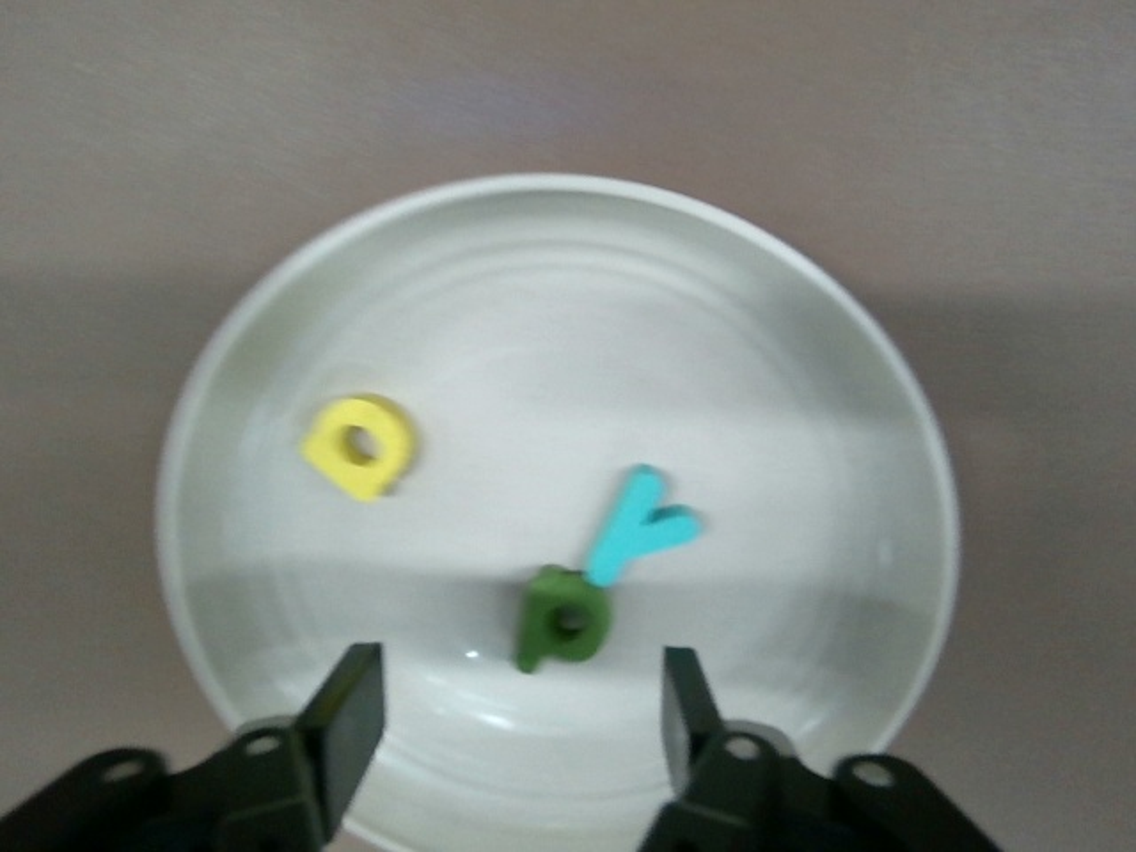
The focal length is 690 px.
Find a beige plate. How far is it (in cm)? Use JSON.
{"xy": [533, 300], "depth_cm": 16.9}
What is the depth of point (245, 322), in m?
0.15
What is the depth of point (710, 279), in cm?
15.9
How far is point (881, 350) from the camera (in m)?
0.15
